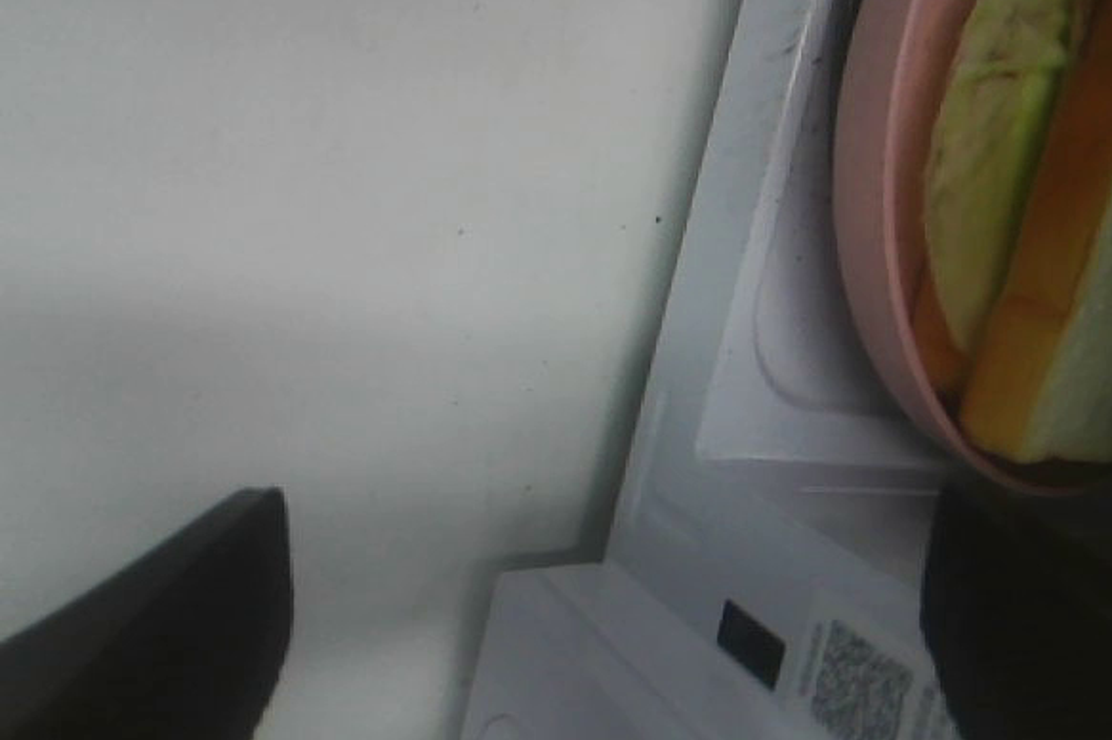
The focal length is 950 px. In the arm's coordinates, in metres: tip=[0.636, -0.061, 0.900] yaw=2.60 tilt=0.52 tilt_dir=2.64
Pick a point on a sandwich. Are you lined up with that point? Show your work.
Sandwich: at (1067, 231)
Where the gripper would land: (309, 257)
Gap right in the image: about 0.161 m
Gap up in the image: about 0.009 m
Image right, in the arm's axes = (cos(yaw), sin(yaw)) = (cos(2.60), sin(2.60)) = (-0.857, 0.516)
Image up, in the arm's axes = (-sin(yaw), cos(yaw)) = (-0.516, -0.857)
Move = gap right * image right + gap up * image up = 0.161 * (-0.857, 0.516) + 0.009 * (-0.516, -0.857) = (-0.143, 0.075) m
Target = tip + move = (0.636, -0.061) + (-0.143, 0.075) = (0.493, 0.014) m
Distance to move = sqrt((-0.143)^2 + 0.075^2) = 0.161 m
Lined up (within 0.02 m)? 0.161 >= 0.02, so no
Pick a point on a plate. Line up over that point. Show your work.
Plate: at (889, 231)
Where the gripper would land: (309, 257)
Gap right in the image: about 0.109 m
Gap up in the image: about 0.014 m
Image right, in the arm's axes = (cos(yaw), sin(yaw)) = (cos(2.60), sin(2.60)) = (-0.857, 0.516)
Image up, in the arm's axes = (-sin(yaw), cos(yaw)) = (-0.516, -0.857)
Move = gap right * image right + gap up * image up = 0.109 * (-0.857, 0.516) + 0.014 * (-0.516, -0.857) = (-0.101, 0.044) m
Target = tip + move = (0.636, -0.061) + (-0.101, 0.044) = (0.535, -0.017) m
Distance to move = sqrt((-0.101)^2 + 0.044^2) = 0.110 m
Lined up before moving (within 0.02 m)? 0.110 >= 0.02, so no
